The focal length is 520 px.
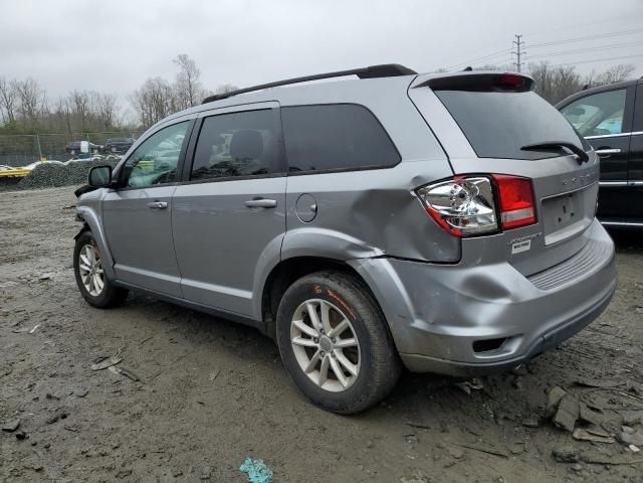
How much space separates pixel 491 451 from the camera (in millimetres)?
2592

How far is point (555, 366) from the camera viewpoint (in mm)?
3367

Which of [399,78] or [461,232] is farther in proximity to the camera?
[399,78]

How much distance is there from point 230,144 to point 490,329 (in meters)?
2.06

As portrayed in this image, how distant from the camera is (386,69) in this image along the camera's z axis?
291cm

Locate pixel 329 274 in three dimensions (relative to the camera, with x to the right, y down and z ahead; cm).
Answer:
(4, 18, 285)

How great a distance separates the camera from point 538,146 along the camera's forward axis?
8.93 ft

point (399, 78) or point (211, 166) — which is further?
point (211, 166)

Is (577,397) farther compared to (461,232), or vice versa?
(577,397)

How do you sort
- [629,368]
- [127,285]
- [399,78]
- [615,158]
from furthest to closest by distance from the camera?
[615,158]
[127,285]
[629,368]
[399,78]

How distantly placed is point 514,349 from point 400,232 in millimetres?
737

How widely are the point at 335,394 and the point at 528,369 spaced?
1325mm

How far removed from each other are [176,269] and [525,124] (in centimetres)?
256

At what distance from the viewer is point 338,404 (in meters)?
2.88

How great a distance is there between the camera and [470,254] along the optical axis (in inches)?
91.8

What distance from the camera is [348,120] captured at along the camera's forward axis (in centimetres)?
284

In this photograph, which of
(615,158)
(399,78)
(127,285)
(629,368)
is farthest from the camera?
(615,158)

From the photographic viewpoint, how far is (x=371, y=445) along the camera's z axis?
269 cm

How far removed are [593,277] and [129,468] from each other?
8.48ft

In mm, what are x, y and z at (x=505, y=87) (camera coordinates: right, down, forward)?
(1049, -878, 2975)

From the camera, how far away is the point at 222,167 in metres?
3.51

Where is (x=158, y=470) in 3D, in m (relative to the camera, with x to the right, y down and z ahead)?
(-0.81, 1.13, 2.58)

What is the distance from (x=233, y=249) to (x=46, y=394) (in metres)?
1.54
